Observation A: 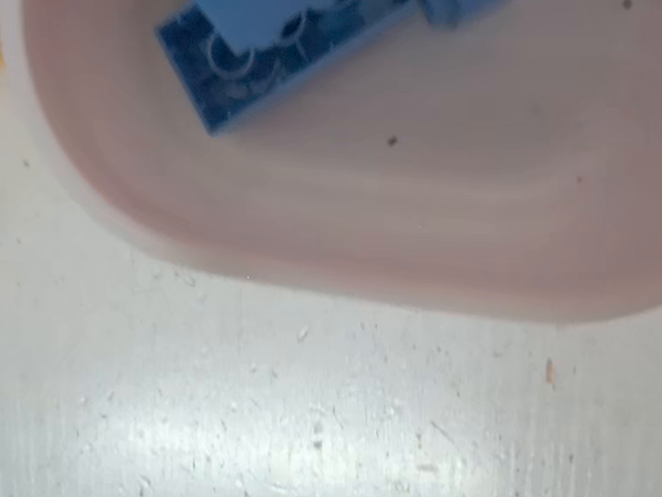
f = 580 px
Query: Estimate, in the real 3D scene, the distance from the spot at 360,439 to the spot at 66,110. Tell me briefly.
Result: Around 0.135m, point to point.
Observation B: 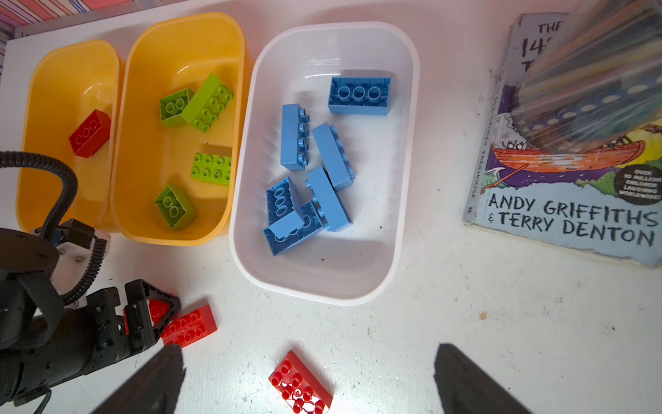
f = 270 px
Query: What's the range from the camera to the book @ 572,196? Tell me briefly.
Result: Roughly 0.253m.
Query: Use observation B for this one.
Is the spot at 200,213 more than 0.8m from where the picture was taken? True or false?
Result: false
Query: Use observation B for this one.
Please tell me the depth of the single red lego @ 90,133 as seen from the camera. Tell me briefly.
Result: Close to 0.366m.
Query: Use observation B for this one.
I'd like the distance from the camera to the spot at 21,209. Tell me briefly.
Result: About 0.329m from the camera.
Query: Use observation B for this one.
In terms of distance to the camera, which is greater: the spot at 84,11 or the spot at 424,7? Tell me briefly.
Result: That's the spot at 84,11.
